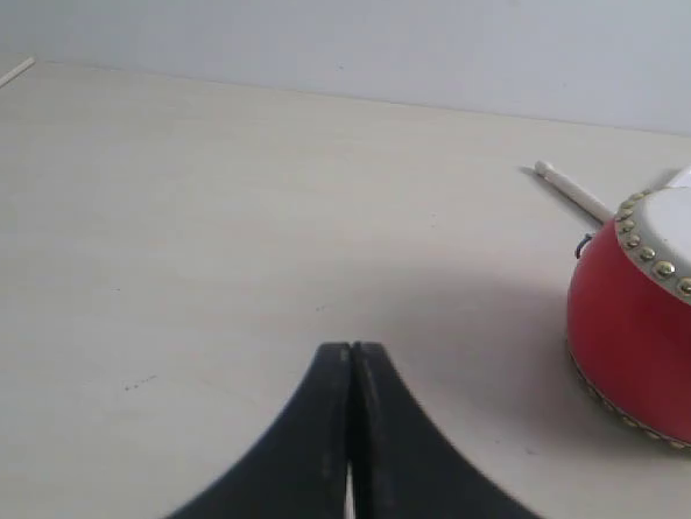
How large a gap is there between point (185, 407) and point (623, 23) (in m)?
0.565

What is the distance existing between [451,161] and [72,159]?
34.7cm

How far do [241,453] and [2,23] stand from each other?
59.2 cm

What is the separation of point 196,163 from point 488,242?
0.264 metres

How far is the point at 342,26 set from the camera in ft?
1.995

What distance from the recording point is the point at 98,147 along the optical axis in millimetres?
517

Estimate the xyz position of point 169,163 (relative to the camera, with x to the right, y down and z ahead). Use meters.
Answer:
(-0.156, -0.085, 0.507)

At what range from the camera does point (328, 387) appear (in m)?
0.096

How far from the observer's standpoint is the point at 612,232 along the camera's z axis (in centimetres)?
32.0

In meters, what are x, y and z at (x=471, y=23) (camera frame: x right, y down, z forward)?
(0.133, -0.249, 0.597)

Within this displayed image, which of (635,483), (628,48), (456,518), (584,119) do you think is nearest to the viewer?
(456,518)

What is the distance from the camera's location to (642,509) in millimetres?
292

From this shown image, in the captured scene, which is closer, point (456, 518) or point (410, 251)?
point (456, 518)

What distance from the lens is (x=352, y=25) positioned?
0.606 metres

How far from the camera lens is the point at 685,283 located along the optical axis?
0.274 m

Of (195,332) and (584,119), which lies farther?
(584,119)

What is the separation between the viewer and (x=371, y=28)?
608 mm

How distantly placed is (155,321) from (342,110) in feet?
1.184

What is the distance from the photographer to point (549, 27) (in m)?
0.594

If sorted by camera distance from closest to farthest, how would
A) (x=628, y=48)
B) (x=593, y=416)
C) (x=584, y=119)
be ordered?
1. (x=593, y=416)
2. (x=628, y=48)
3. (x=584, y=119)

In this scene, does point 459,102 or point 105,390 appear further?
point 459,102

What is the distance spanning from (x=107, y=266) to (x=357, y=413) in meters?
0.340

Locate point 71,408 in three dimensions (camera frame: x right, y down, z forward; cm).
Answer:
(-14.2, 7.7, 30.5)
